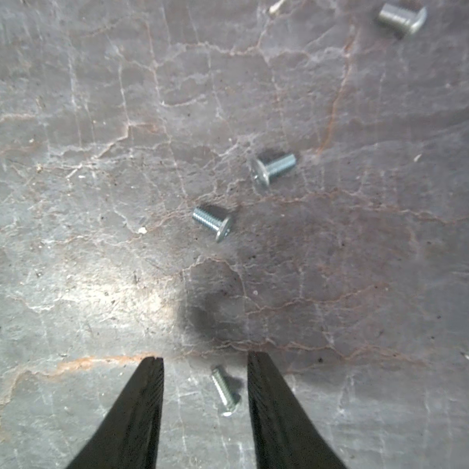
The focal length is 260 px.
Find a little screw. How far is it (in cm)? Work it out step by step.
Location: (230, 401)
Edges: (220, 368), (232, 413)
Span in the image = √((232 − 220)² + (413 − 368)²) = 47 px
Actual span ≈ 2.1 cm
Distance = focal length × actual span / span in the image = 260 × 2.1 / 47 = 11.6 cm
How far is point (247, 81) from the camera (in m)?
0.10
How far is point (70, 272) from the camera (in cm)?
12.1
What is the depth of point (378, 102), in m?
0.10
